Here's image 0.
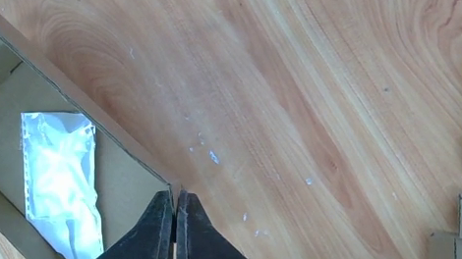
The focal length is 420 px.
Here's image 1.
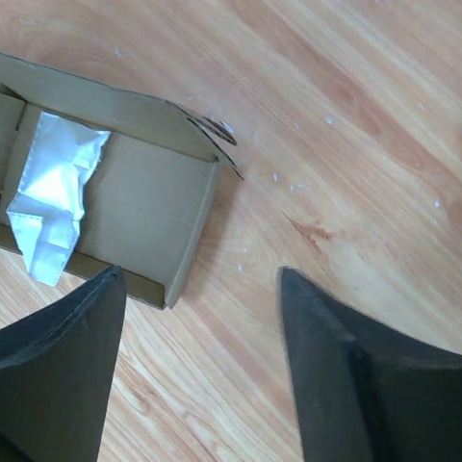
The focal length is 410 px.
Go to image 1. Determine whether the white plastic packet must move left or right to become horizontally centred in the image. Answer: right
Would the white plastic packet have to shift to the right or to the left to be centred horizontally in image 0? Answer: right
